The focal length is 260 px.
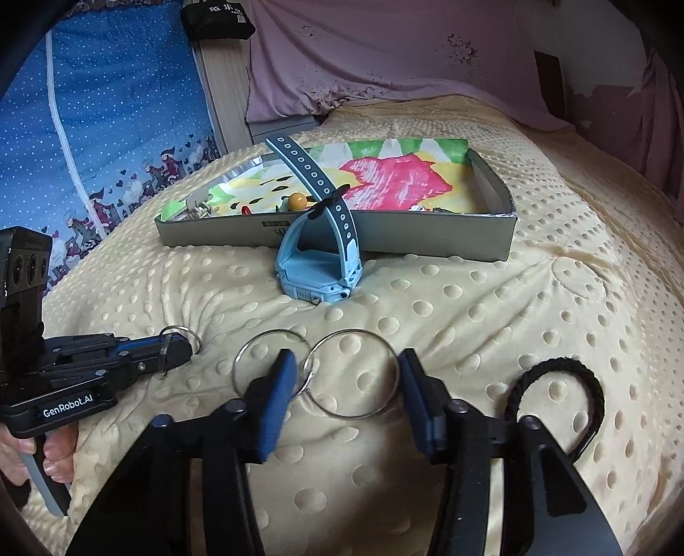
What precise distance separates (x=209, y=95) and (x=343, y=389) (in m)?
1.519

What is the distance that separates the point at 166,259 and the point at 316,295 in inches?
6.69

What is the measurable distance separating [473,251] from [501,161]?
312 mm

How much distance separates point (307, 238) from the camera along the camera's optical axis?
178 mm

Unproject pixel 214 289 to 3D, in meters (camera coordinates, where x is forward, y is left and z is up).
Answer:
(0.176, 0.094, -0.001)

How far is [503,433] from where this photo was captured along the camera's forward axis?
0.063 meters

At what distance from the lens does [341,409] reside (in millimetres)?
101

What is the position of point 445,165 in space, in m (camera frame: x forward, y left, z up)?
(0.305, -0.136, 0.164)

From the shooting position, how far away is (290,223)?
0.177 meters

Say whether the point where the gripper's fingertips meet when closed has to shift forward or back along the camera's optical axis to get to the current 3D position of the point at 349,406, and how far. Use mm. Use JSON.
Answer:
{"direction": "back", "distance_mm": 28}

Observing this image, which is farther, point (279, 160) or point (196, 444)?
point (279, 160)

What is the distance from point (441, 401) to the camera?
0.079m

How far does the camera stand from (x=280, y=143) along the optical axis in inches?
4.93

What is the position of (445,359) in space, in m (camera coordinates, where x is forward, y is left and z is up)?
(0.110, -0.046, -0.032)

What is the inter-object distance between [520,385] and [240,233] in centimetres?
21.4

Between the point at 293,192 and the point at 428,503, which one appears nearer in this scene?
the point at 428,503

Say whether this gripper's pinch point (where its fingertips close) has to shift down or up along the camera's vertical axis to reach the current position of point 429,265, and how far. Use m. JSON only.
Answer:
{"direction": "up", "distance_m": 0.051}

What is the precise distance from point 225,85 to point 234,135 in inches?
12.76

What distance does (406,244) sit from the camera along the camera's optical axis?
166 millimetres

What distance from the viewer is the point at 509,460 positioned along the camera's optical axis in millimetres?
57

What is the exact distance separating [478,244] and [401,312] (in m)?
0.070

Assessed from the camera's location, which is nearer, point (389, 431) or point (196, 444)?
point (196, 444)

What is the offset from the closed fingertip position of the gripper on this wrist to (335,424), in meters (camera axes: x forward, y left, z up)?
(-0.034, 0.004, -0.018)

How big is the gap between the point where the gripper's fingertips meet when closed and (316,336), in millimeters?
19

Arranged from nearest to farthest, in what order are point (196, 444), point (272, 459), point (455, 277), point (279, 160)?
point (196, 444) → point (272, 459) → point (455, 277) → point (279, 160)

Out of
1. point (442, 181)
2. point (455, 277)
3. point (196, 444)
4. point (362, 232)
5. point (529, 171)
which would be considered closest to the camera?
point (196, 444)

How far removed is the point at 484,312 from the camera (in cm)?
12.5
